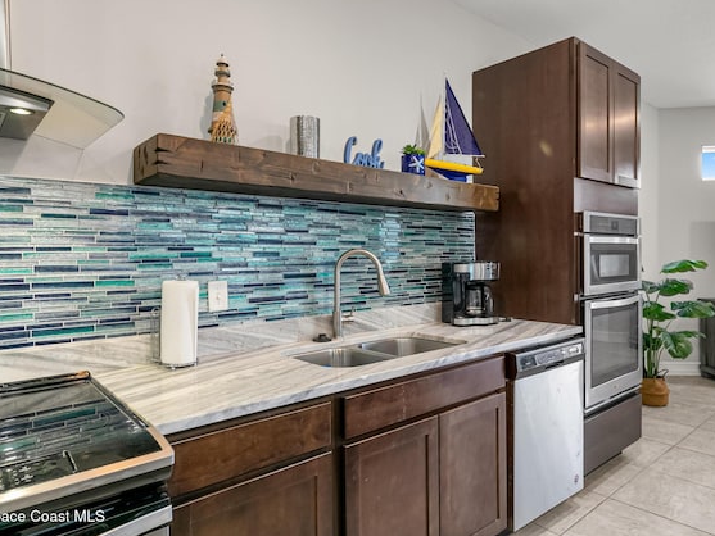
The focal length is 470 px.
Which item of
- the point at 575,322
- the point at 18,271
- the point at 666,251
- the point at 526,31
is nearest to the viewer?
the point at 18,271

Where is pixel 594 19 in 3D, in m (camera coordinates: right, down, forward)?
(1.50, -1.57, 3.02)

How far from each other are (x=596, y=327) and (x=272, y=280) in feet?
5.63

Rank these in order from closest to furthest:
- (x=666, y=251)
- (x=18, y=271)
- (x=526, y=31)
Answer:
(x=18, y=271), (x=526, y=31), (x=666, y=251)

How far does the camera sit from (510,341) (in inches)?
80.2

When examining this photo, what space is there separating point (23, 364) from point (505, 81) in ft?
8.72

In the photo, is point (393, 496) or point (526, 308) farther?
point (526, 308)

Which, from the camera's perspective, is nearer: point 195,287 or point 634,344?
point 195,287

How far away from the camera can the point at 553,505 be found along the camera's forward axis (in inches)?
86.6

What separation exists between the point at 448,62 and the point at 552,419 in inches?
79.7

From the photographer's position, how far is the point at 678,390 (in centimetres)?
446

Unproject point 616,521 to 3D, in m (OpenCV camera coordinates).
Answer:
(1.21, 1.18, 2.24)

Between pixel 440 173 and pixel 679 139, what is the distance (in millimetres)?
3989

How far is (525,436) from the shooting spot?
2059mm

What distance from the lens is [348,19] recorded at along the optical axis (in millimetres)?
2264

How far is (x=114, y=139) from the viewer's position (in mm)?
1561

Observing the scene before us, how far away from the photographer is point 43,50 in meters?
1.42

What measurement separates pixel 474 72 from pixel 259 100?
1560 mm

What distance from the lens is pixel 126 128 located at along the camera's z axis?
159cm

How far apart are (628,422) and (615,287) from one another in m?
0.82

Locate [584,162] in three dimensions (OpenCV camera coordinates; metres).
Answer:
(1.17, -0.54, 2.46)

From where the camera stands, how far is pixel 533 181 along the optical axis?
8.50 feet

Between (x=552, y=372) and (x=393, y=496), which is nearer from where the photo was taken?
(x=393, y=496)
